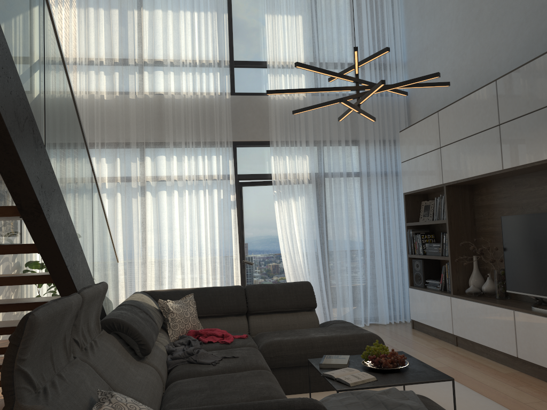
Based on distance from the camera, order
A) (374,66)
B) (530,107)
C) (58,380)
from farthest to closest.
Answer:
(374,66) → (530,107) → (58,380)

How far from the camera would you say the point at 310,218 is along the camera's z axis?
6.06 metres

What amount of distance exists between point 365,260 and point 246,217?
1.69 metres

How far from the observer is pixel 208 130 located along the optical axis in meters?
6.00

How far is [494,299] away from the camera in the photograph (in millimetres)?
4462

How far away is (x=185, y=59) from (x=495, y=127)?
150 inches

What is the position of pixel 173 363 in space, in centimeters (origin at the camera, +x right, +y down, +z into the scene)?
(-65, 104, 309)

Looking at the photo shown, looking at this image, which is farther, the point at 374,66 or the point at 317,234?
the point at 374,66

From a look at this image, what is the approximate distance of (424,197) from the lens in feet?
19.8

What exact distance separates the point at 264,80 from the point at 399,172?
2219 millimetres

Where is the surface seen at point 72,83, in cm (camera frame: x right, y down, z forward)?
(-244, -148, 576)

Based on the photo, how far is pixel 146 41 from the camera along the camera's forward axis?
19.9 feet

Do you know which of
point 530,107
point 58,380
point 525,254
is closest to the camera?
point 58,380

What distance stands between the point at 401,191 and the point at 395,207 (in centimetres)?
23

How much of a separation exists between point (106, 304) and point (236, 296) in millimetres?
1144

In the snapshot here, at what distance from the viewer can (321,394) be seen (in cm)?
354

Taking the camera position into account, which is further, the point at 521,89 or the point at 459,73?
the point at 459,73

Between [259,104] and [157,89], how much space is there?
133cm

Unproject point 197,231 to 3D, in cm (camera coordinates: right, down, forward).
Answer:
(-94, 33, 590)

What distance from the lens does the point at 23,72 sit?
204cm

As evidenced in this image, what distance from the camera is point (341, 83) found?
6.35 meters

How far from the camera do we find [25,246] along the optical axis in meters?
2.40
